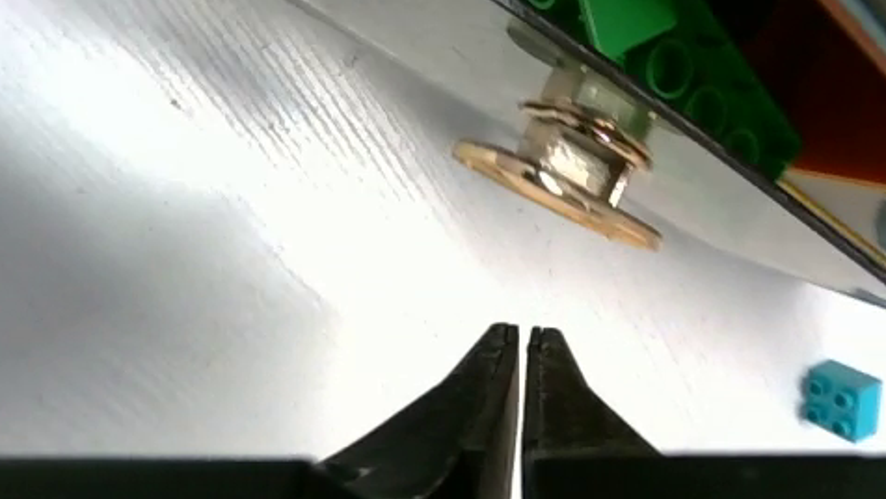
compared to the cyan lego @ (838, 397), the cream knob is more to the left in this shot.
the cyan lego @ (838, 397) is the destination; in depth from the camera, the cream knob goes farther
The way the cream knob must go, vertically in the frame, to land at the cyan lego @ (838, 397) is down.
